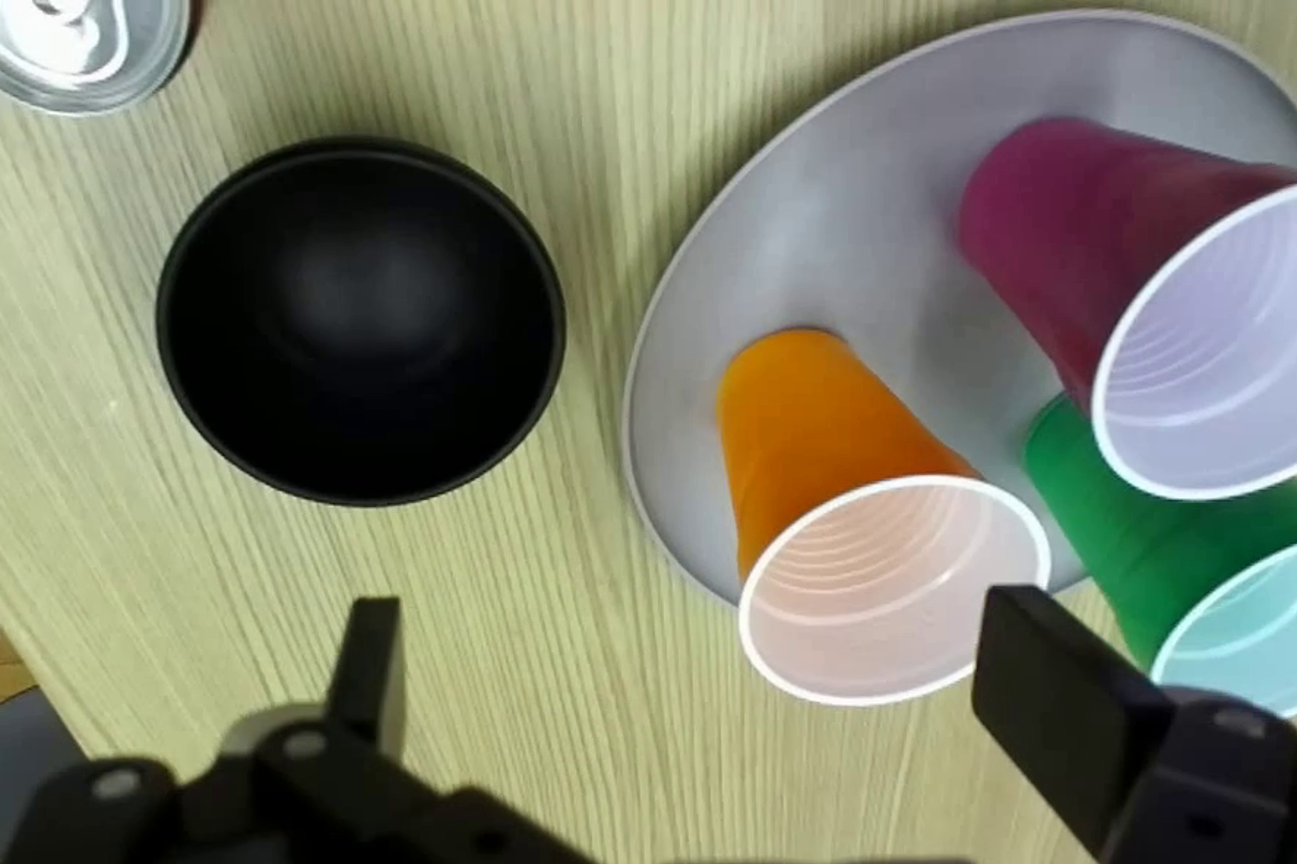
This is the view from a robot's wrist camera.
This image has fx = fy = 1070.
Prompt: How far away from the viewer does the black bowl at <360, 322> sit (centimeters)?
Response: 36.8 centimeters.

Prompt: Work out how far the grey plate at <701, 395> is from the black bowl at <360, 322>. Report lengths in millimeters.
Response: 135 millimeters.

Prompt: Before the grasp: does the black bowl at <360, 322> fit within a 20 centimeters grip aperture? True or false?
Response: True.

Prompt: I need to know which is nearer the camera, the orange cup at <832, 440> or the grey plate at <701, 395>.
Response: The orange cup.

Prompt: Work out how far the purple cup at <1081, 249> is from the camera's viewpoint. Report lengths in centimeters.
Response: 29.8 centimeters.

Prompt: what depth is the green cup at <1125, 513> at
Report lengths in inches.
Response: 14.8 inches.

